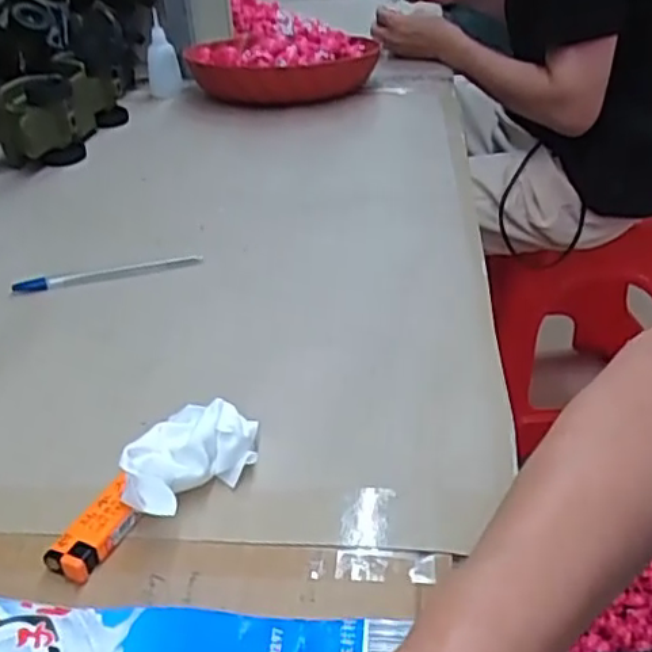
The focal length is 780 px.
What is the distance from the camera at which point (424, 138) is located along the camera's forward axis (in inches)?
31.25

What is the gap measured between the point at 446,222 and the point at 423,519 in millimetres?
318

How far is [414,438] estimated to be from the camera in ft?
1.45

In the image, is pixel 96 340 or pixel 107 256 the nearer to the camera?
pixel 96 340

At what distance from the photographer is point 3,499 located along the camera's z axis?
1.338ft

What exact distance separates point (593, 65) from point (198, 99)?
0.48 metres

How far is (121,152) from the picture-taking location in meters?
0.79

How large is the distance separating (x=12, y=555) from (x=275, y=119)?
1.993 ft

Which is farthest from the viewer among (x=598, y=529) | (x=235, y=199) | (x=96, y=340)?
(x=235, y=199)

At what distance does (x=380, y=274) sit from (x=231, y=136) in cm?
33.0

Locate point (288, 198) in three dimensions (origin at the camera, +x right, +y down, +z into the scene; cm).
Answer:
(-3.3, -11.2, 68.1)

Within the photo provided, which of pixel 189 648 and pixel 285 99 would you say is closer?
pixel 189 648

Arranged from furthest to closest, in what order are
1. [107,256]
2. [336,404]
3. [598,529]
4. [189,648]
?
[107,256] → [336,404] → [189,648] → [598,529]

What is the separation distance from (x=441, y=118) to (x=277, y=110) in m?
0.18

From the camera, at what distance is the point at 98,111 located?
867 mm

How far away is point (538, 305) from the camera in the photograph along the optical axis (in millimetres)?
1221

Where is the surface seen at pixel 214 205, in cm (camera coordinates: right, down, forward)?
(-9.6, -10.5, 67.3)

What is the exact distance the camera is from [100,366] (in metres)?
0.51

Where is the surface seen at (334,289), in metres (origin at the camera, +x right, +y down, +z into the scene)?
(0.006, -0.027, 0.575)

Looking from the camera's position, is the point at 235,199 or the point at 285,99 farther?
the point at 285,99

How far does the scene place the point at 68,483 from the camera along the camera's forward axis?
0.42 m

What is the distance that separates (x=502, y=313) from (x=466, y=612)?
3.346ft

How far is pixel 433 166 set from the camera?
29.53 inches
